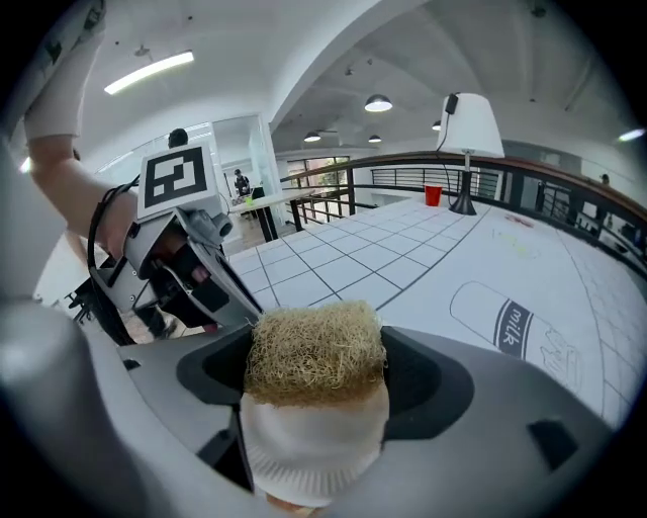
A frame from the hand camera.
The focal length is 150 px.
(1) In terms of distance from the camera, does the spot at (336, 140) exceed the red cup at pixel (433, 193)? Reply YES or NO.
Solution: YES
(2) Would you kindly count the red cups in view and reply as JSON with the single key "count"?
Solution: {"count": 1}
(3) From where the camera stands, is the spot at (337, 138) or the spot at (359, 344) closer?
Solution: The closer one is the spot at (359, 344).
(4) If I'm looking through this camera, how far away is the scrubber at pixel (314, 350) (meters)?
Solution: 0.068 m, roughly.
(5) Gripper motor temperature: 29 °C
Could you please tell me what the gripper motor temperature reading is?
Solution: The gripper motor temperature is 29 °C.
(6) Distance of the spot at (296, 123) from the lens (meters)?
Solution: Approximately 3.476 m.
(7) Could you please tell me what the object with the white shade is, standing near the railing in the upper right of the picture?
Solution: It is a table lamp with a dark base.
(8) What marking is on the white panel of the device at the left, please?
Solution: A black-and-white square fiducial marker
